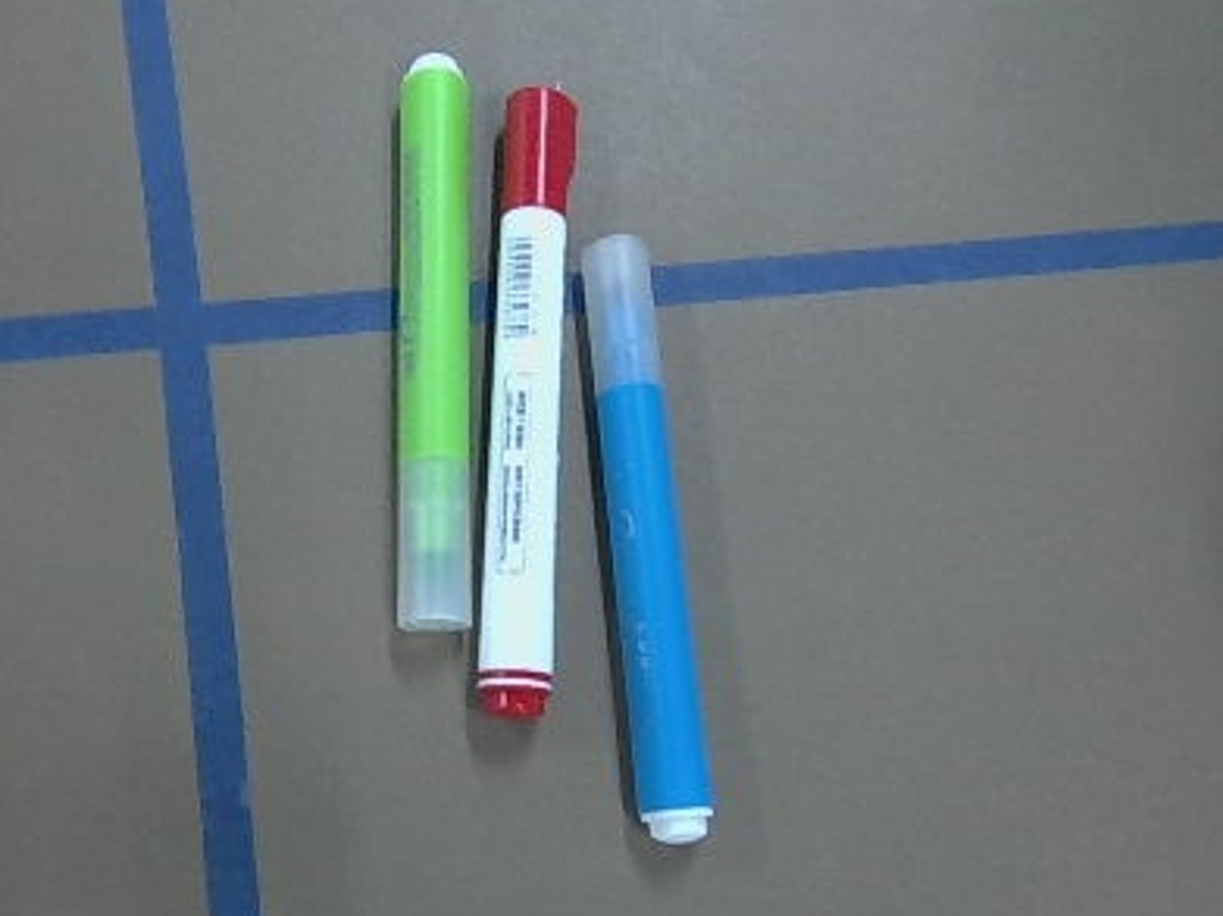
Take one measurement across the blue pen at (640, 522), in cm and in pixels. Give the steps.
True size ≈ 13.4 cm
Opposite edges: (607, 239), (679, 841)
Size in the image = √((679 − 607)² + (841 − 239)²) = 606 px
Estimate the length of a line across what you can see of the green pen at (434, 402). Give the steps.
True size ≈ 13.2 cm
Opposite edges: (434, 54), (434, 629)
Size in the image = 629 − 54 = 575 px
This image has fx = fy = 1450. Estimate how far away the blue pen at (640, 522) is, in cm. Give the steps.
Depth = focal length × true size / size in the image = 1450 × 13.4 / 606 = 32.1 cm
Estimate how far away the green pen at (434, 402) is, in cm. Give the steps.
Depth = focal length × true size / size in the image = 1450 × 13.2 / 575 = 33.3 cm
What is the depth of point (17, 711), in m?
0.294
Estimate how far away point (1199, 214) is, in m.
0.367
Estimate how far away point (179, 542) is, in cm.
30.8
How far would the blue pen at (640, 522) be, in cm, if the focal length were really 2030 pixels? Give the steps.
Depth = focal length × true size / size in the image = 2030 × 13.4 / 606 = 44.9 cm
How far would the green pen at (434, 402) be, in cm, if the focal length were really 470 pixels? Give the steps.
Depth = focal length × true size / size in the image = 470 × 13.2 / 575 = 10.8 cm
